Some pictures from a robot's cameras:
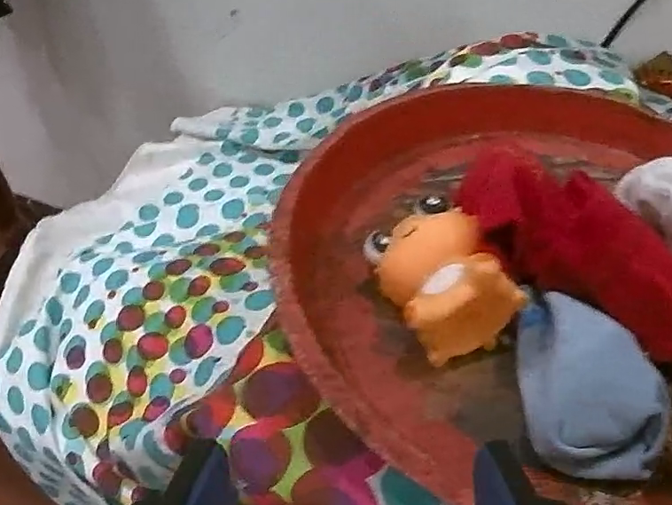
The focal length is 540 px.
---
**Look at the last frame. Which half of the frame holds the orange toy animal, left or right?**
right

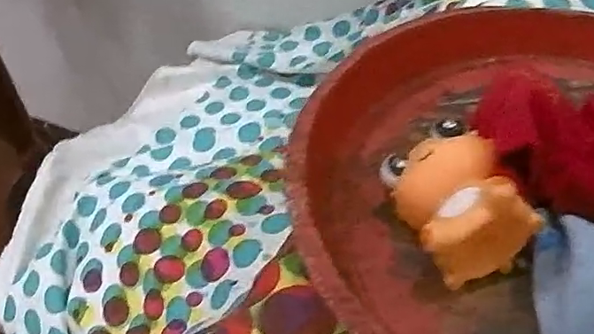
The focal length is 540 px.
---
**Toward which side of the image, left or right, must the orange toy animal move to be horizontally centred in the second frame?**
left

